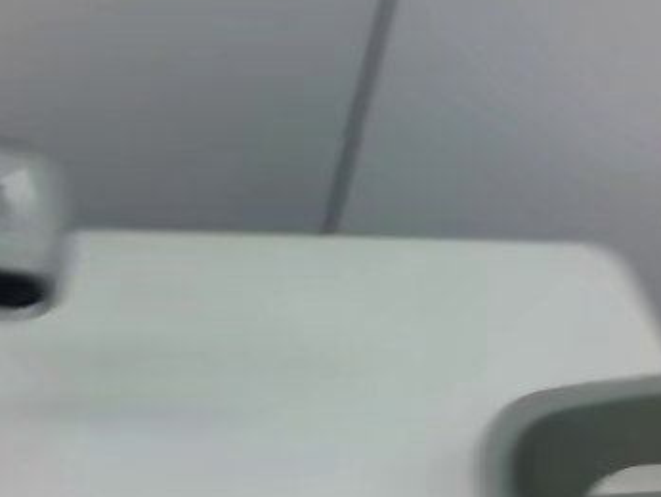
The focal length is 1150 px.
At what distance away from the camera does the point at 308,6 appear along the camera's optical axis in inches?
29.94

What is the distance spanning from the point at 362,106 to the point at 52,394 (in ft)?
1.044

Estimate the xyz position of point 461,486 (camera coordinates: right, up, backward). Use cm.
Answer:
(6.9, -12.5, -60.9)

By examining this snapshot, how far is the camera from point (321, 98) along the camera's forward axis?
0.804 metres

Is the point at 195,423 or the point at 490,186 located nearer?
the point at 195,423

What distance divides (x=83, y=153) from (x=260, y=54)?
147 mm

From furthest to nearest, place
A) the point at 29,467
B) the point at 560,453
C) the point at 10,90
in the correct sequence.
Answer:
the point at 10,90 > the point at 29,467 > the point at 560,453

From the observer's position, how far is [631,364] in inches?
27.98

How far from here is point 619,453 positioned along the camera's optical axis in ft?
1.375

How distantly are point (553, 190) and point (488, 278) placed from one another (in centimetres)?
14.0

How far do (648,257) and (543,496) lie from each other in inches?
20.19

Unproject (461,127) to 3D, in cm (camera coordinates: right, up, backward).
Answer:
(9.1, 8.5, -82.6)

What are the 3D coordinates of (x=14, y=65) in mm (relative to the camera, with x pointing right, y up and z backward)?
(-210, 122, -766)

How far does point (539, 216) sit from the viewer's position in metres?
0.876

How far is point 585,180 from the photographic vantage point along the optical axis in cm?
85.7

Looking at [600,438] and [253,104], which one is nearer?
[600,438]

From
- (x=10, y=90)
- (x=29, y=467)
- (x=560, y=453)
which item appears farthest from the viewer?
(x=10, y=90)

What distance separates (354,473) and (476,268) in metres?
0.203

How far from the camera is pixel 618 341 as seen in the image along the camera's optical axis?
0.725 metres

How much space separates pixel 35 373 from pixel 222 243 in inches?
6.41

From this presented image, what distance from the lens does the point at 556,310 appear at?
0.737m

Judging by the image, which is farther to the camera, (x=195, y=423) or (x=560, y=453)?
(x=195, y=423)

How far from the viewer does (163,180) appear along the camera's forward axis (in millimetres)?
835
